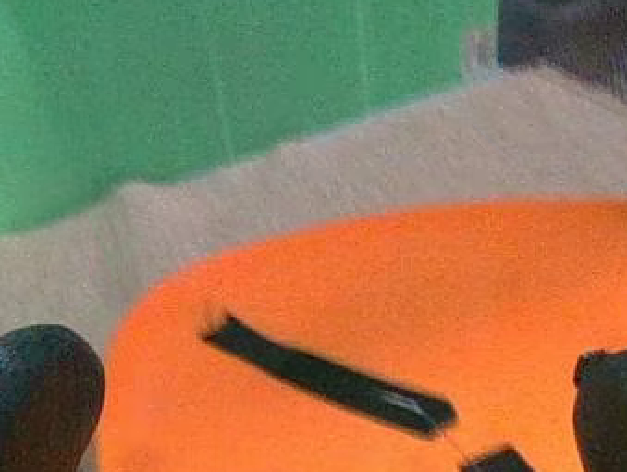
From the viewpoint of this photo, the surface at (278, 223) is 34 cm away.
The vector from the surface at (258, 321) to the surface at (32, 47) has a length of 17 cm.
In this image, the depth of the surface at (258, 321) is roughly 26 cm.
